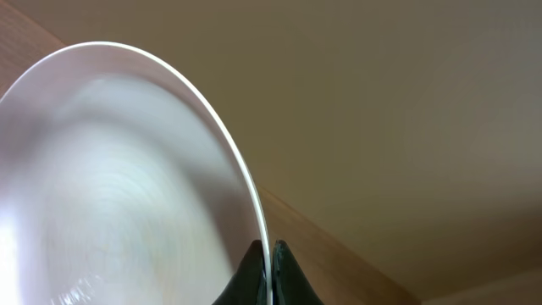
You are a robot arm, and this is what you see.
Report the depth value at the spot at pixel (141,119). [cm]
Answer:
Around 11.7 cm
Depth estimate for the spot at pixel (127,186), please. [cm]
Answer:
Around 12.6 cm
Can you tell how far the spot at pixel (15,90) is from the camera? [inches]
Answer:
Around 5.0 in
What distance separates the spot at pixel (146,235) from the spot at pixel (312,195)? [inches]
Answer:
Around 21.7 in
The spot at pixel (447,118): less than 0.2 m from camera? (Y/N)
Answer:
N
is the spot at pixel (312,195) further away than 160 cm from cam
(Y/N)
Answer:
N
